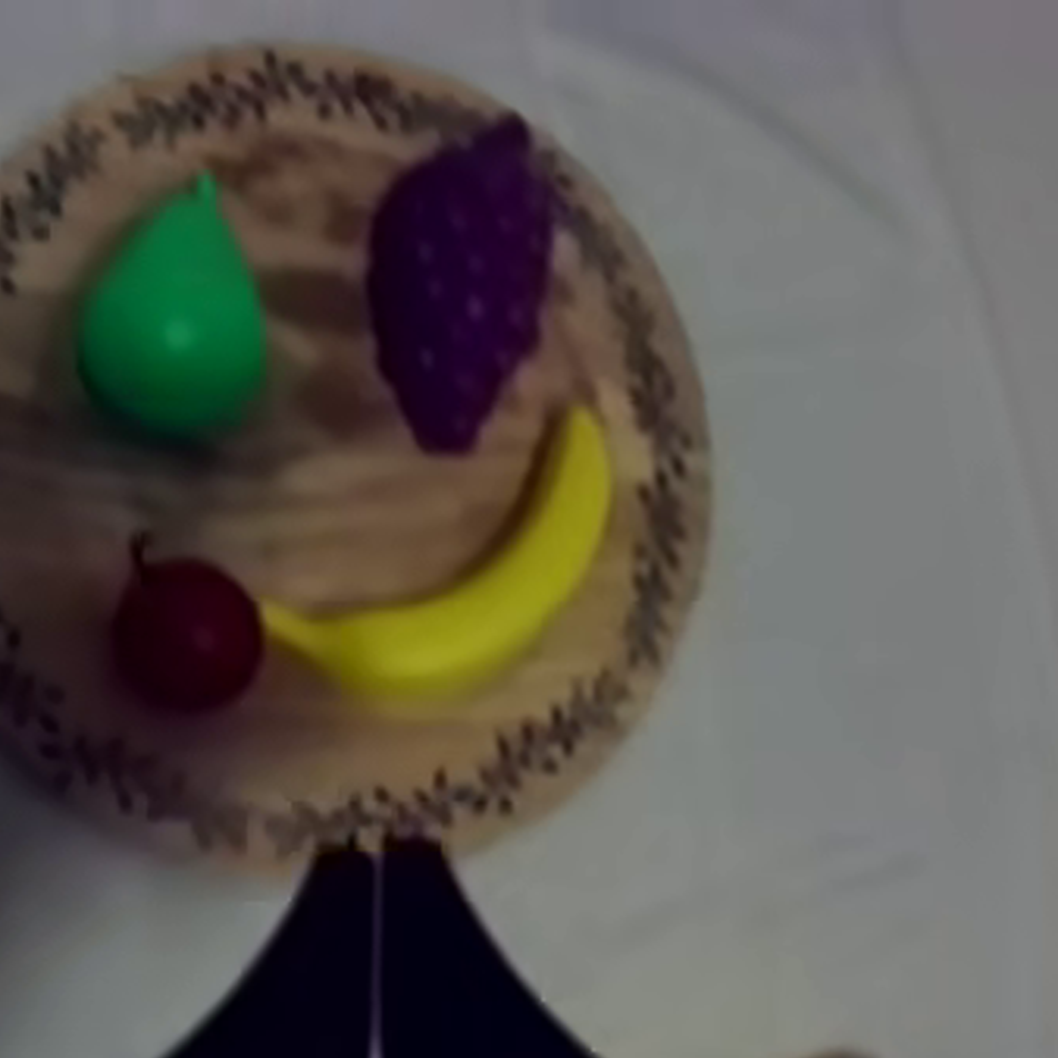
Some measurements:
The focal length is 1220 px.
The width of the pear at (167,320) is 0.060 meters.
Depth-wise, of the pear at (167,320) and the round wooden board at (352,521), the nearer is the pear.
